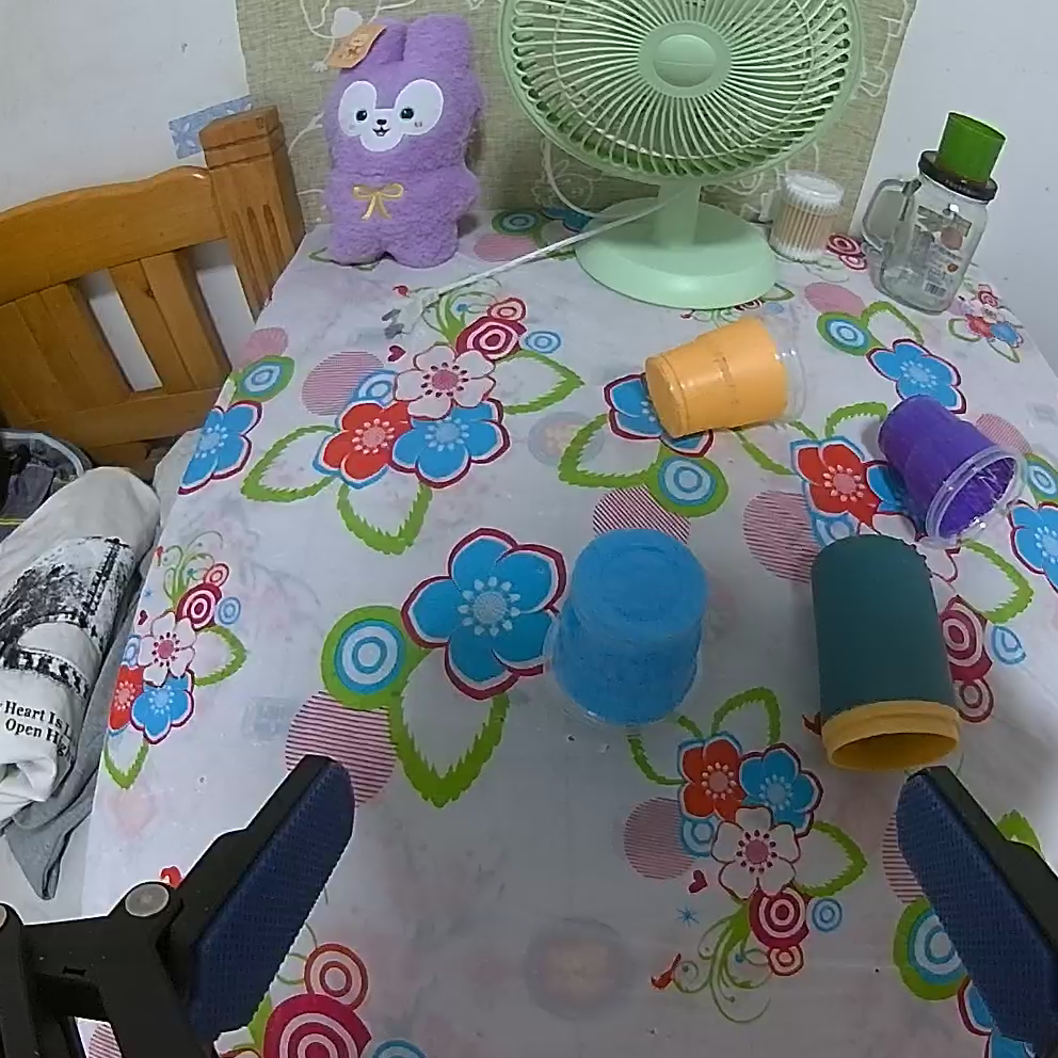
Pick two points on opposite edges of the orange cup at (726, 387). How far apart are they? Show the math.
Real size: about 6.1 cm
Edges: (712, 330), (736, 427)
Size in the image = sqrt((736 - 712)^2 + (427 - 330)^2) = 100 px
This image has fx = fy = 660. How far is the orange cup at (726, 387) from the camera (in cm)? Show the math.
Distance = focal length * real size / size in the image = 660 * 6.1 / 100 = 40.3 cm
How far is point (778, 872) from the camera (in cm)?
27.1
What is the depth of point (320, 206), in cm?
53.4
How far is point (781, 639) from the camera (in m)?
0.337
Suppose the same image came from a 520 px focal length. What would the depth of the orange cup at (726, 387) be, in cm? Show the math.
Distance = focal length * real size / size in the image = 520 * 6.1 / 100 = 31.7 cm
